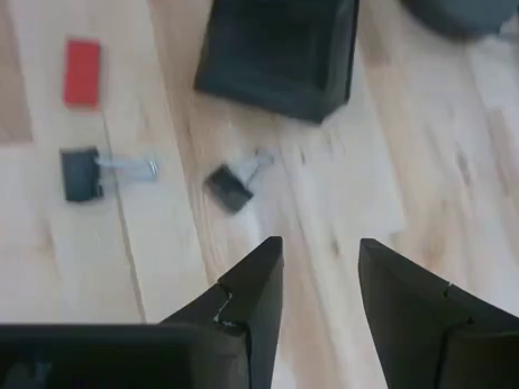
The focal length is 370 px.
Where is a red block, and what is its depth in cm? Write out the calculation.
Position in the image: (82, 50)
Edges: (66, 73), (98, 74)
Span in pixels = √((98 - 66)² + (74 - 73)²) = 32 px
Real span ≈ 2.0 cm
Distance = focal length · real span / span in pixels = 370 · 2.0 / 32 = 23.1 cm
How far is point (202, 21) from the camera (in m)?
0.285
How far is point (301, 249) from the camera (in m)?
0.280
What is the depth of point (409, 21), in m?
0.358
